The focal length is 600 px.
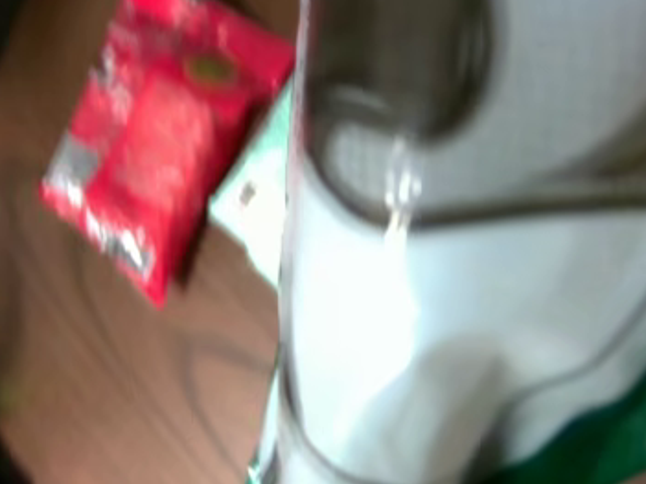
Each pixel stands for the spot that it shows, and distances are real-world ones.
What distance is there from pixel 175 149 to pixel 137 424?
0.170 meters

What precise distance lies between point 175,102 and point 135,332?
0.473 feet

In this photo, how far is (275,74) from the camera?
326 millimetres

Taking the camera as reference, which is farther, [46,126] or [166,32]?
[46,126]

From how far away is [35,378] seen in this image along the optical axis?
415 mm

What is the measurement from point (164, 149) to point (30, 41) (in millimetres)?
188

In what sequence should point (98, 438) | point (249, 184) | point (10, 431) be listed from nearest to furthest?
point (249, 184)
point (98, 438)
point (10, 431)

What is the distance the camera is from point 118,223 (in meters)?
0.337

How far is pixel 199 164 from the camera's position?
32.6cm

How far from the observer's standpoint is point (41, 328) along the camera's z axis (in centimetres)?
41.5

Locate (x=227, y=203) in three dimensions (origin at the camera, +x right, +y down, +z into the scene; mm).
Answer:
(-51, -21, 328)

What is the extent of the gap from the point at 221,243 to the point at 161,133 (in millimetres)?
69

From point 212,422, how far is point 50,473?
142mm

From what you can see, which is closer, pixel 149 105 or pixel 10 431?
pixel 149 105

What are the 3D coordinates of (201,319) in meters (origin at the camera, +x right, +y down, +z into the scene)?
(-0.070, 0.045, 0.350)

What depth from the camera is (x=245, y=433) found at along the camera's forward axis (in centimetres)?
33.1

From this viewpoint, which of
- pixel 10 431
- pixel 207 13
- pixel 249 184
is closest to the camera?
pixel 249 184

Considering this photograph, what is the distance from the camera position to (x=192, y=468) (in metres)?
0.347

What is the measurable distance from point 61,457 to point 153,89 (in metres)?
0.248

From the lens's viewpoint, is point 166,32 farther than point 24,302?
No

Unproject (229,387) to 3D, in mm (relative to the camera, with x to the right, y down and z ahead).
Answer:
(-52, 82, 338)

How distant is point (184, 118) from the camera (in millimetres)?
324

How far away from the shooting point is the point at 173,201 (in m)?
0.330
